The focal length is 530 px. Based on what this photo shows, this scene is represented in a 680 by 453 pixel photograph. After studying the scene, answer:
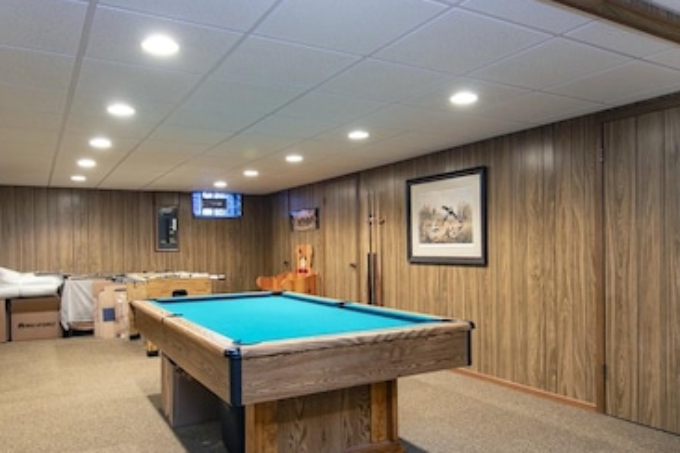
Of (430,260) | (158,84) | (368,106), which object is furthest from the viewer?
(430,260)

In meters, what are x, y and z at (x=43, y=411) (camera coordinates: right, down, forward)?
(-2.34, 1.47, 4.08)

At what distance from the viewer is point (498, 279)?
492 centimetres

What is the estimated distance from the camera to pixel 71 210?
27.5 ft

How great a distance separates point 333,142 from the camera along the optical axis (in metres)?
5.13

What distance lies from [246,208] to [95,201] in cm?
251

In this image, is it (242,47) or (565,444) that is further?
(565,444)

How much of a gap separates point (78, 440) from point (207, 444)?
0.87m

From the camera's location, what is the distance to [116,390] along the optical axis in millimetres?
4673

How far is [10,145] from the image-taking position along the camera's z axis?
4987 millimetres

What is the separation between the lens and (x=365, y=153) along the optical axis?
5759mm

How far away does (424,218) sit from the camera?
580cm

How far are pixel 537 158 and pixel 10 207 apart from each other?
7485 mm

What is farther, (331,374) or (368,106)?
(368,106)

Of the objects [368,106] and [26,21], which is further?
[368,106]

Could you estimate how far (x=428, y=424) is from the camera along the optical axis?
3756 mm

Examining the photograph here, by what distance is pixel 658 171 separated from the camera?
147 inches

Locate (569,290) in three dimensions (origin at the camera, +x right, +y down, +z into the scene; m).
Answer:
(1.86, 0.53, 4.28)

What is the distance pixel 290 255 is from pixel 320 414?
5870mm

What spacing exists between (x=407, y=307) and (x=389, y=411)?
283cm

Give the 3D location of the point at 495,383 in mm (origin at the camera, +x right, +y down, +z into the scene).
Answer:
(1436, 1466, 4846)

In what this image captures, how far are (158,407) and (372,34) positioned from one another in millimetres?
3307

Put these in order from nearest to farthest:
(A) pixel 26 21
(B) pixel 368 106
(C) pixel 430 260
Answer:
(A) pixel 26 21
(B) pixel 368 106
(C) pixel 430 260
